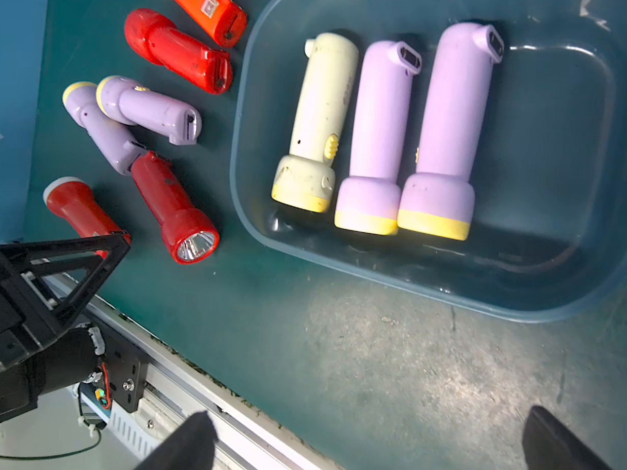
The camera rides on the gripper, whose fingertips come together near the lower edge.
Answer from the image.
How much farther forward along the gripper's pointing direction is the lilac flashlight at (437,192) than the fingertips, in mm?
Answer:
About 132 millimetres.
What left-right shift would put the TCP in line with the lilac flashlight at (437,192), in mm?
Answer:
My estimate is 46 millimetres to the right.
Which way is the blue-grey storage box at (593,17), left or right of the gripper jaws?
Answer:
Hmm, right.
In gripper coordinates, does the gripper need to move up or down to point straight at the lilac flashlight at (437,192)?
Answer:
To aim directly at the lilac flashlight at (437,192), the end effector must shift, in its own frame, up.
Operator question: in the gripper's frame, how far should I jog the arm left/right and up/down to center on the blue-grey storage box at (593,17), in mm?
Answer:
Move the gripper 126 millimetres to the right and 107 millimetres up.
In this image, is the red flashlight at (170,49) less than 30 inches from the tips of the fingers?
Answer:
yes
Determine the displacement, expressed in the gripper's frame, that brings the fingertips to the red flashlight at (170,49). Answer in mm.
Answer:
The hand-frame displacement from the fingertips to the red flashlight at (170,49) is 179 millimetres to the left, 97 millimetres up and 299 millimetres forward.
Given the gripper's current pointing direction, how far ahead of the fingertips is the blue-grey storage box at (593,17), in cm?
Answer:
That'd be 15.4 centimetres.
